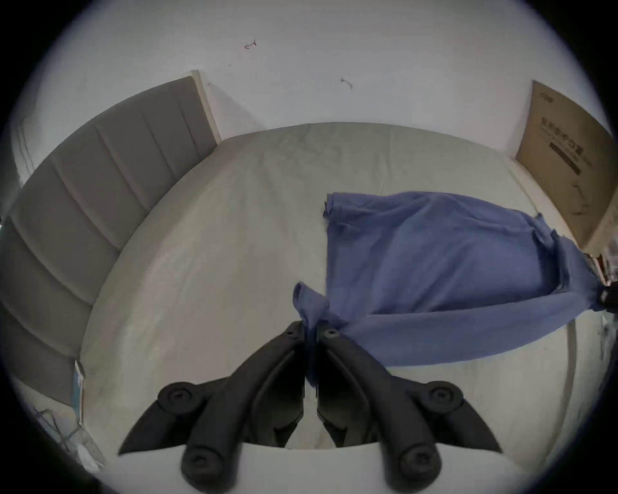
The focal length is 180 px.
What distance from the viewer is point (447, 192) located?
11.09 inches

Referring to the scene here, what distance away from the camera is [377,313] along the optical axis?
0.17 m

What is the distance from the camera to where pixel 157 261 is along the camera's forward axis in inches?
10.27

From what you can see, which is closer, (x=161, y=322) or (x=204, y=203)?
(x=161, y=322)

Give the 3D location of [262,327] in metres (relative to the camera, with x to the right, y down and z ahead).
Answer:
(-0.049, 0.085, 0.179)

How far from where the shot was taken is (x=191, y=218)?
1.059 ft

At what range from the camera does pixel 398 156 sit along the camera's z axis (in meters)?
0.38

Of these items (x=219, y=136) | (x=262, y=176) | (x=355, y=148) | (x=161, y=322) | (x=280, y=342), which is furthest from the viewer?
(x=219, y=136)

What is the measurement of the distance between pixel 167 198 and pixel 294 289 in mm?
493

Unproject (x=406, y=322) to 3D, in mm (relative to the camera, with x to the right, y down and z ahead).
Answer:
(86, 65, 138)

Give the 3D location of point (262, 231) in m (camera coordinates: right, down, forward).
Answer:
(-0.071, -0.025, 0.268)

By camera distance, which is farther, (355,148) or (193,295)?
(355,148)

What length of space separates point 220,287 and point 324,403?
7.42 inches

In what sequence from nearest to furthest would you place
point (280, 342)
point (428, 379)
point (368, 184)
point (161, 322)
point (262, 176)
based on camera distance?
point (280, 342)
point (428, 379)
point (161, 322)
point (368, 184)
point (262, 176)

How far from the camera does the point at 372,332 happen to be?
0.14 meters

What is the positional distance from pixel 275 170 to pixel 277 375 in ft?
1.31

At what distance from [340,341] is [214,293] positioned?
0.617 ft

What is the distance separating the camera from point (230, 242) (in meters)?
0.26

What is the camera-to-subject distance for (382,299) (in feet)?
0.57

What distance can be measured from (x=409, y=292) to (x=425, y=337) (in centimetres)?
5.3

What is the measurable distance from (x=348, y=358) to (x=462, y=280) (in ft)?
0.61

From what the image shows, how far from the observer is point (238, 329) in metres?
0.18

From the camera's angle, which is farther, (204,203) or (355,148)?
(355,148)
